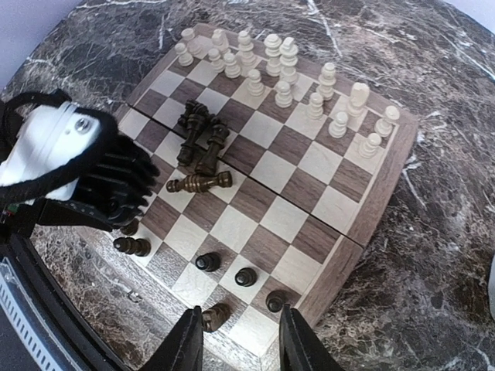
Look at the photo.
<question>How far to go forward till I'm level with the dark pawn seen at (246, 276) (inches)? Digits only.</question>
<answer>3.4</answer>
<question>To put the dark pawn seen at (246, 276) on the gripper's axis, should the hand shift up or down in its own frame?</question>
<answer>down</answer>
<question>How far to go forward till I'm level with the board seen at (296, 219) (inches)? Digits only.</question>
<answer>4.6</answer>
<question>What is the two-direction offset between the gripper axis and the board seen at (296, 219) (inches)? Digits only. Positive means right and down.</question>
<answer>1.8, 1.1</answer>
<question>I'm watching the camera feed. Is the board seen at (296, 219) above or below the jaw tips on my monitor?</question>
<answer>above</answer>
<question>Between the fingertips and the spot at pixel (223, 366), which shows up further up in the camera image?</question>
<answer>the fingertips</answer>
